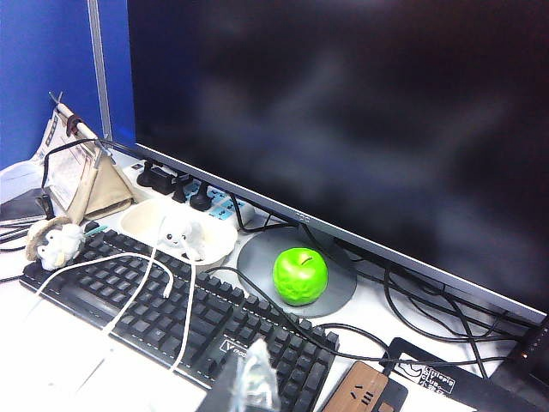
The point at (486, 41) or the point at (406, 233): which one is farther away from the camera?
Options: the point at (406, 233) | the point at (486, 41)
the point at (406, 233)

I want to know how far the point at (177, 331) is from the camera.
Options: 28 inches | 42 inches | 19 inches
19 inches

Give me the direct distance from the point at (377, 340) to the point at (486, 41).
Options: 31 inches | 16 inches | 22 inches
16 inches

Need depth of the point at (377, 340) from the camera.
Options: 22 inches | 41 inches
22 inches

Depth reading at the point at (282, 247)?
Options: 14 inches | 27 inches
27 inches

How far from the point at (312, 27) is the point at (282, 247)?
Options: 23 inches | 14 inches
14 inches

